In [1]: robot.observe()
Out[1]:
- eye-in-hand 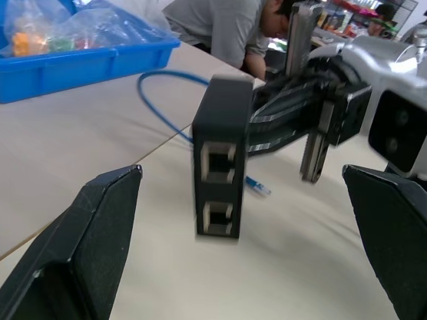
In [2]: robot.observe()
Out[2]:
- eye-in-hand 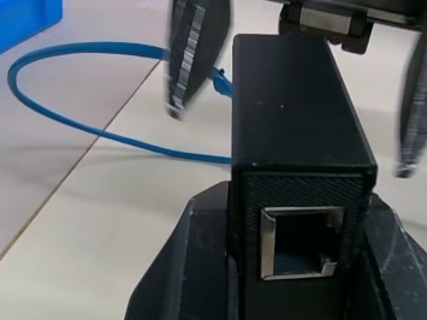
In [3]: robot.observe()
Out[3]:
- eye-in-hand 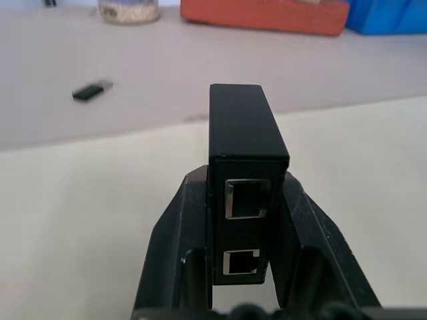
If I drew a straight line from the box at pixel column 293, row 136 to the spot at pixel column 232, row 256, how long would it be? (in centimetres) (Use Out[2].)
~2.0 cm.
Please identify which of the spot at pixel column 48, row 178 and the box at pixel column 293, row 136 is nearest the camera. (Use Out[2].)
The box at pixel column 293, row 136.
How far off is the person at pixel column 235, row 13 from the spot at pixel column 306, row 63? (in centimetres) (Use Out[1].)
~114.7 cm.
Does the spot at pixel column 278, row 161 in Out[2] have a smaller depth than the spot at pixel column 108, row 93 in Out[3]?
Yes.
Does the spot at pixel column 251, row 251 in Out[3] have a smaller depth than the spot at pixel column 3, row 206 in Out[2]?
Yes.
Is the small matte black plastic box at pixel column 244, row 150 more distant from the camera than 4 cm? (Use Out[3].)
Yes.
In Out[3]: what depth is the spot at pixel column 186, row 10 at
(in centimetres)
~37.0 cm.
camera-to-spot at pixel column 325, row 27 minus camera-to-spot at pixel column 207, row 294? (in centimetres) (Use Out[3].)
~30.5 cm.
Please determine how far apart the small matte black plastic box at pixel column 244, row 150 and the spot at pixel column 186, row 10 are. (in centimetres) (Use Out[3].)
~37.7 cm.
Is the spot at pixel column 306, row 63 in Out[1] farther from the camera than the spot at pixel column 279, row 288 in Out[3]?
Yes.
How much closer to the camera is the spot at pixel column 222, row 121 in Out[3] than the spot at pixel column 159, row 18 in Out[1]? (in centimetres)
51.6 cm.
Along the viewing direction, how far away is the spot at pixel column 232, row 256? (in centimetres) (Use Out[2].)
~7.2 cm.
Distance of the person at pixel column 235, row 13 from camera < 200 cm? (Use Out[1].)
Yes.
